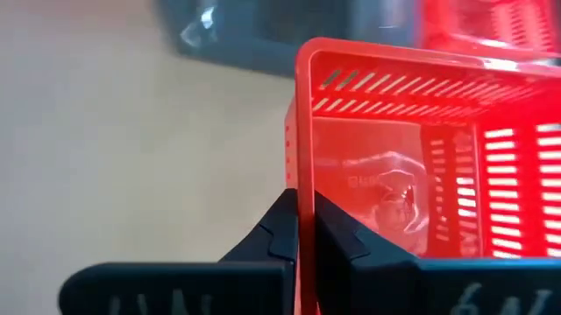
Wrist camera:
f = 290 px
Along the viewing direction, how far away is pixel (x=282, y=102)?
Roughly 25.6cm from the viewpoint.
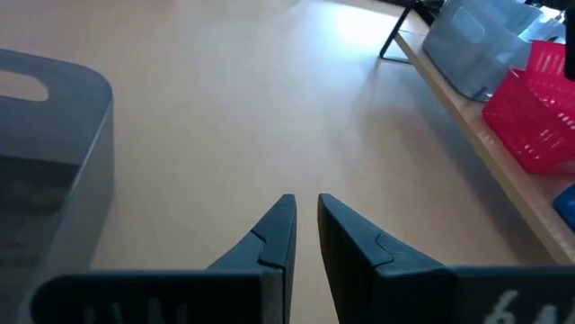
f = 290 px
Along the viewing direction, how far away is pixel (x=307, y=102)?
Roughly 33.0cm from the viewpoint.
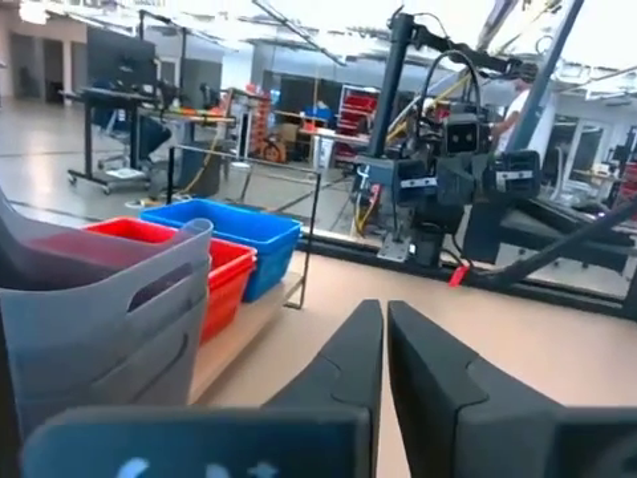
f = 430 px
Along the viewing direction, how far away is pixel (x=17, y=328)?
Roughly 17.4cm from the viewpoint.
